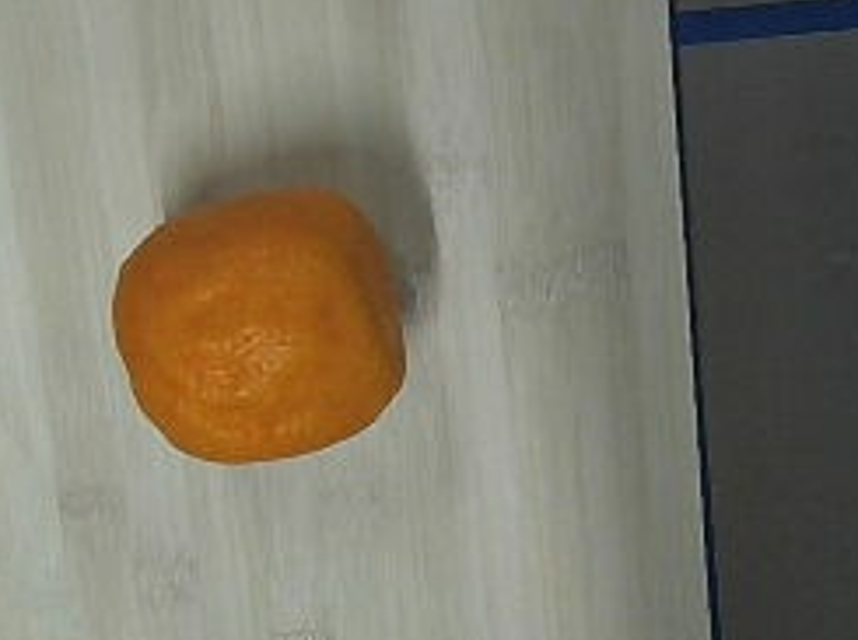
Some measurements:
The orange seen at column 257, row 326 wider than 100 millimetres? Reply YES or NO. NO.
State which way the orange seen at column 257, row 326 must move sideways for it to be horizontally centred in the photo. Right.
